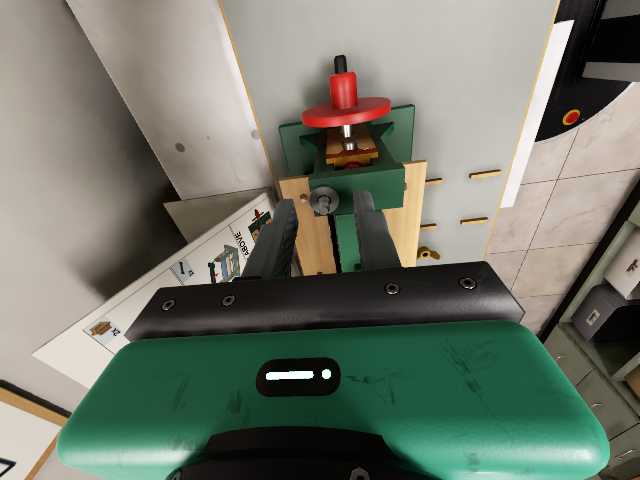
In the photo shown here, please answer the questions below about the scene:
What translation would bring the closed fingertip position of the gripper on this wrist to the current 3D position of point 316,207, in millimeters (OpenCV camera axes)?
(-6, -2, 14)

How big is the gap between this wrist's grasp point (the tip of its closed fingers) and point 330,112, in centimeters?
12.3

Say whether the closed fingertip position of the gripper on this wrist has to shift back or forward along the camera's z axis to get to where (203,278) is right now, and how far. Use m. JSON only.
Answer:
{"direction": "forward", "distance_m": 0.150}

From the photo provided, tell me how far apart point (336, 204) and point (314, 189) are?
0.063ft

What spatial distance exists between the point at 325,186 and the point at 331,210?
0.019m

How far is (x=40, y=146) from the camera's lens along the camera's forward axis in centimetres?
31.5

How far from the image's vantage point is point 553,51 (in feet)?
0.952

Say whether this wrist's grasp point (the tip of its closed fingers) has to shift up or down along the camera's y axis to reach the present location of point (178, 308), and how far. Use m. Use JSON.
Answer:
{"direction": "down", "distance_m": 0.043}

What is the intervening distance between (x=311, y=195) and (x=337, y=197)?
18mm

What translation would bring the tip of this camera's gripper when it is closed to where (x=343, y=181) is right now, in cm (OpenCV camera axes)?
(1.3, -1.9, 0.6)

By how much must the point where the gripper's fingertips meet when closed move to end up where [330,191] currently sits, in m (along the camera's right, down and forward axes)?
(0.004, -0.012, 0.006)

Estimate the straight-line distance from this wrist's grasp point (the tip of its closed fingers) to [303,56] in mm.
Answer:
219

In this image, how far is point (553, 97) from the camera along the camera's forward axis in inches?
31.15

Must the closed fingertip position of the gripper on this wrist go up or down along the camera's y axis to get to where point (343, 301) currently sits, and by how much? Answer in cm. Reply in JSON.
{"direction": "down", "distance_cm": 3.9}

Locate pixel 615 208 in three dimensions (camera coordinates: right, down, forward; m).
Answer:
(1.587, -0.169, 1.312)

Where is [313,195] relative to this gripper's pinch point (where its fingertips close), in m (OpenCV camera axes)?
(-0.008, -0.010, 0.009)

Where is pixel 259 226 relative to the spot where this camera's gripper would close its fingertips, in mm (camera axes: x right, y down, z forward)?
(-96, 1, 214)

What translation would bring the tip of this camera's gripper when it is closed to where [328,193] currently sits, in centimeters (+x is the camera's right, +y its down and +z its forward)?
(0.3, -1.1, 0.7)

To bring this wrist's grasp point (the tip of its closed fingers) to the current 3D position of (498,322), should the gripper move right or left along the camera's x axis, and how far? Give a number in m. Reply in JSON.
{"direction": "right", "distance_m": 0.040}

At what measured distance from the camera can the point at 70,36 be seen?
14.48 inches
